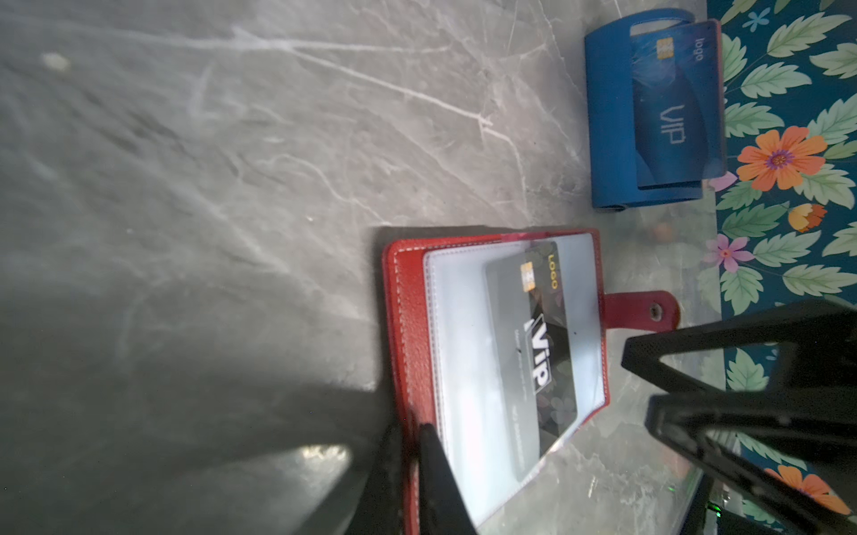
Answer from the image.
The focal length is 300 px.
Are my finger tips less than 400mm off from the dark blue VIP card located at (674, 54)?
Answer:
yes
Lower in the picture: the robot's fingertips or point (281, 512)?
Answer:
point (281, 512)
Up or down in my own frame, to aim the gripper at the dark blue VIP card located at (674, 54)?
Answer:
up
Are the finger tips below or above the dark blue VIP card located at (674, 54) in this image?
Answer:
below
